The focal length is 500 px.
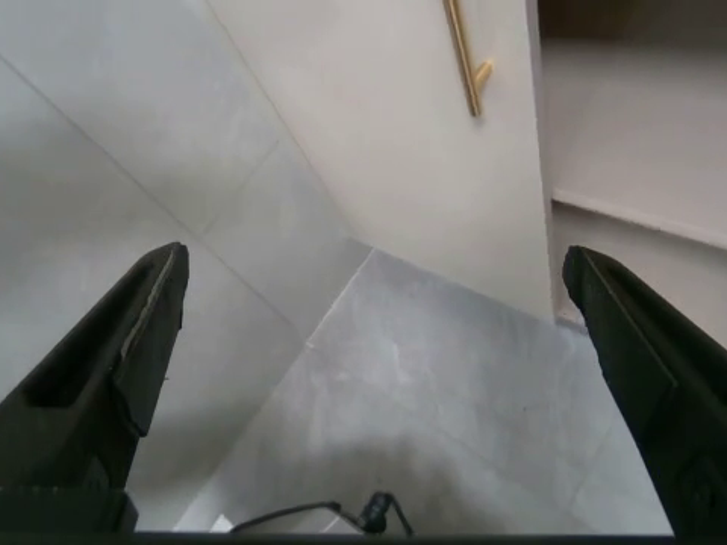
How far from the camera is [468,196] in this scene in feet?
1.97

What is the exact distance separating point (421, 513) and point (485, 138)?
2.030 feet

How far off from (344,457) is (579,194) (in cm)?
61.8

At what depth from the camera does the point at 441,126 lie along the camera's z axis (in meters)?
0.52

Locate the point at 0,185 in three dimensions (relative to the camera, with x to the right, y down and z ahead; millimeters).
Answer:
(-389, -94, 511)

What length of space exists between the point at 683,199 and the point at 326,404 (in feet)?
2.26

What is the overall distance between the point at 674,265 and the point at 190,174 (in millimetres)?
692

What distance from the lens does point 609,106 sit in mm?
574

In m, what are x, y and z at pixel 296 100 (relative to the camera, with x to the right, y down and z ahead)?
(-0.090, -0.227, 0.650)

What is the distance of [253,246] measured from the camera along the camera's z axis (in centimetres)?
81.0

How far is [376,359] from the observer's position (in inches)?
37.93

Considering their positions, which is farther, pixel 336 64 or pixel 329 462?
pixel 329 462

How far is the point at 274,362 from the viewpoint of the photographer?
986 mm

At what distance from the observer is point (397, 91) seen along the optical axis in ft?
1.68

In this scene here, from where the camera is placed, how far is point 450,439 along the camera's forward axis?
2.786 ft

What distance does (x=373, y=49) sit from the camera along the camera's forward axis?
47.4cm

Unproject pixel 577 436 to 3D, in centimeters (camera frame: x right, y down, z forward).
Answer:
(33.1, 25.5, 78.1)

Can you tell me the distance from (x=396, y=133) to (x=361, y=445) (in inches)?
22.69

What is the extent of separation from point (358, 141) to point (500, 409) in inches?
19.88

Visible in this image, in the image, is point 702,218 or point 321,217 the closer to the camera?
point 702,218

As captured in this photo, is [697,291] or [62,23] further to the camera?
[697,291]
